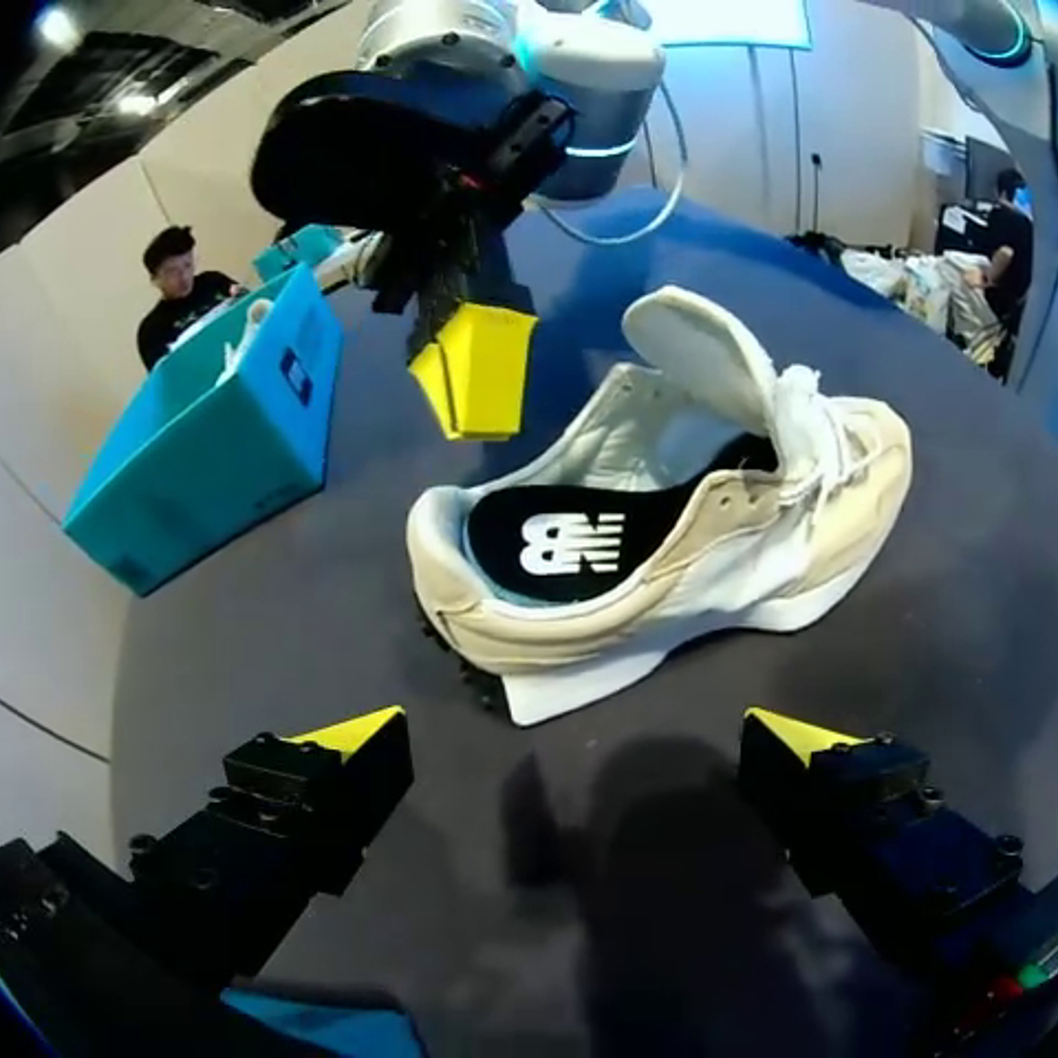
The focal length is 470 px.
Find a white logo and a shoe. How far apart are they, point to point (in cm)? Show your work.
White logo: pixel (565, 541), depth ≈ 19.4 cm
Shoe: pixel (717, 494), depth ≈ 15.0 cm
Gap in the image plane ≈ 5.4 cm
Depth gap = 19.4 - 15.0 = 4.4 cm
Total distance = √(gap in the image plane² + depth gap²) = √(5.4² + 4.4²) = 7.0 cm
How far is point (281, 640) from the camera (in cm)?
29.0
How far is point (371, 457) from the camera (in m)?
0.387
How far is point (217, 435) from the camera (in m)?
0.291
